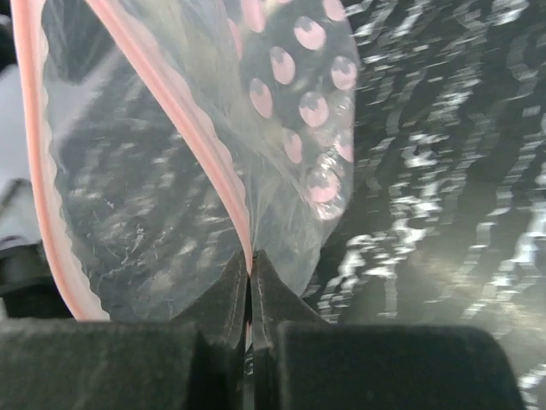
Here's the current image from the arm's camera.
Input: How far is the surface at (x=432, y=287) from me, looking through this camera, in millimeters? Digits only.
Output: 374
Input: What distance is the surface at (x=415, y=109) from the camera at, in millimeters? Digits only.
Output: 431
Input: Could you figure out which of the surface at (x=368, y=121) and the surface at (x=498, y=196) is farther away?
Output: surface at (x=368, y=121)
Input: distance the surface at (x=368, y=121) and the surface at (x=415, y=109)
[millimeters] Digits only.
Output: 53
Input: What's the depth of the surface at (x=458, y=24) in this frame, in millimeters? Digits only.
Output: 438
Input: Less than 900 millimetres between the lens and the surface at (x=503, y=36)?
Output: yes
